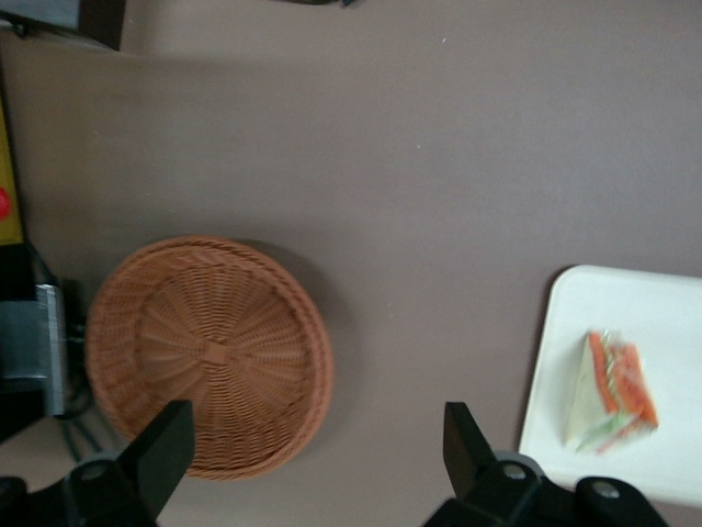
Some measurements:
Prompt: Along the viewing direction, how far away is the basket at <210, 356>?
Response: 52 cm

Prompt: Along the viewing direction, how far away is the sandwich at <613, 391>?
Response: 42 cm

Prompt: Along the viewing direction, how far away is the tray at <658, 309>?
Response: 47 cm

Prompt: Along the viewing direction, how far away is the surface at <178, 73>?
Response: 48 cm

